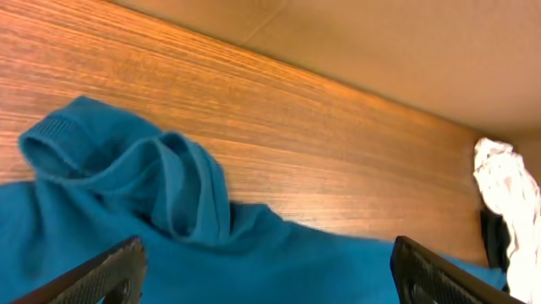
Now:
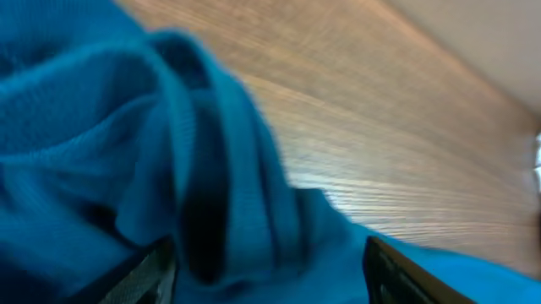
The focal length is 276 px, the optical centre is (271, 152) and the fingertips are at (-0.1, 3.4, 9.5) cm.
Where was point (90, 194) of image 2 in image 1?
[139, 207]
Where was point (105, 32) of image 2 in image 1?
[142, 135]
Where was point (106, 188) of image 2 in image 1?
[146, 207]
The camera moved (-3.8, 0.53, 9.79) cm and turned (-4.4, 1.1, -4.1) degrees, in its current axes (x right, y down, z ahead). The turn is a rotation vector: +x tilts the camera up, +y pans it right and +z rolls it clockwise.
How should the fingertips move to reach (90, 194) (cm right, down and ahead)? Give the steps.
Match in image 1: (139, 207)
Lens distortion: small
With the camera's turn undone = (139, 207) rotated by (4.4, -1.1, 4.1) degrees = (131, 176)
Disparity in x = 131 - 90 = 41 px
Pixels from centre = 131 - 271 = -140 px
Depth = (focal length * move right - pixels from centre * move ahead) / disparity = (276 * (-3.8) - (-140) * 9.79) / 41 = (-1048.8 - (-1370.6)) / 41 = 321.8 / 41 = 7.8 cm
Right of the camera = (x - centre x) * depth / focal length = (90 - 271) * 7.8 / 276 = -5.1 cm
Down from the camera = (y - centre y) * depth / focal length = (194 - 152) * 7.8 / 276 = 1.2 cm
From the fingertips = (right, down, depth) - fingertips = (-5.1, 1.2, 7.8) - (-0.1, 3.4, 9.5) = (-5.0, -2.2, -1.7) cm
Is that point where the fingertips would close? no
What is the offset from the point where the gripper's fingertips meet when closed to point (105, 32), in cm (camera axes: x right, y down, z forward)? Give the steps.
Match in image 1: (142, 135)
Lens distortion: small
With the camera's turn undone = (142, 135) rotated by (4.4, -1.1, 4.1) degrees = (137, 104)
Disparity in y = 104 - 32 = 72 px
Pixels from centre = 104 - 152 = -48 px
Depth = (focal length * move down - pixels from centre * move ahead) / disparity = (276 * 0.53 - (-48) * 9.79) / 72 = (146.28 - (-469.92)) / 72 = 616.2 / 72 = 8.6 cm
Right of the camera = (x - centre x) * depth / focal length = (105 - 271) * 8.6 / 276 = -5.2 cm
Down from the camera = (y - centre y) * depth / focal length = (32 - 152) * 8.6 / 276 = -3.7 cm
From the fingertips = (right, down, depth) - fingertips = (-5.2, -3.7, 8.6) - (-0.1, 3.4, 9.5) = (-5.1, -7.1, -0.9) cm
Is that point where the fingertips would close? no
